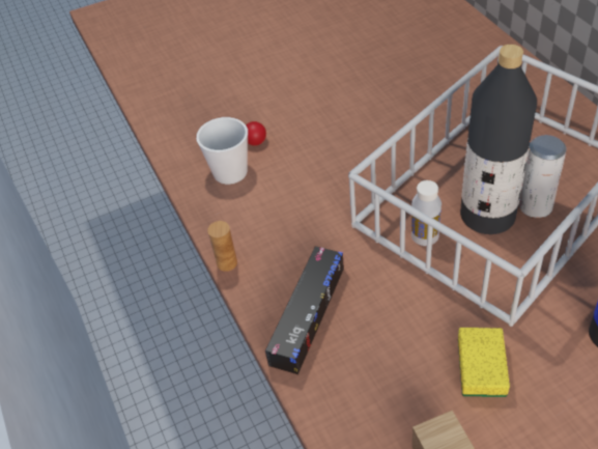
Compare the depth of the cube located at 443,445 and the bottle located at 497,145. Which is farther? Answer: The bottle sits farther back.
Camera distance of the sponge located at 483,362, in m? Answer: 0.980m from the camera.
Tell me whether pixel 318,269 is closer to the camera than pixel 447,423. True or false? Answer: False.
